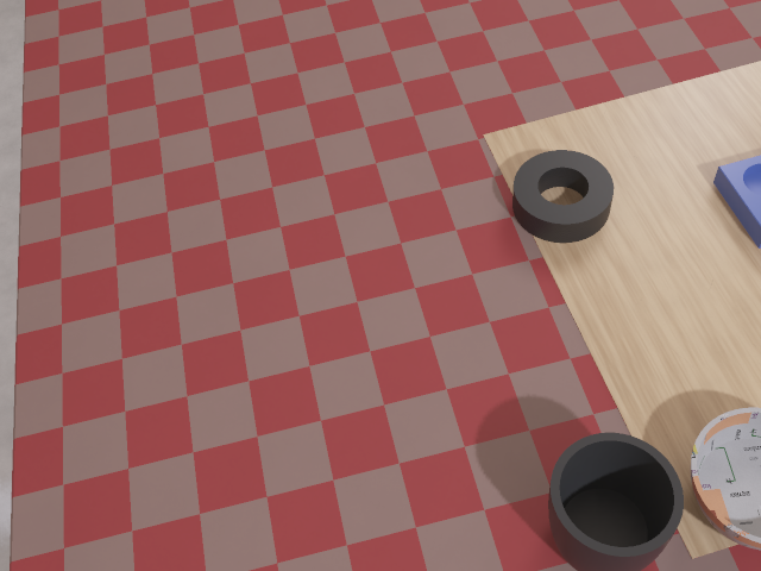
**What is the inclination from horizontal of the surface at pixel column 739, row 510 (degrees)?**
0

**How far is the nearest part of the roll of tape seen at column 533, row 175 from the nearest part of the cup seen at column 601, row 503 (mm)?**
157

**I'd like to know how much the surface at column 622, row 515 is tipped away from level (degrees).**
0

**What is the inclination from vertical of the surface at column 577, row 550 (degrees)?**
2

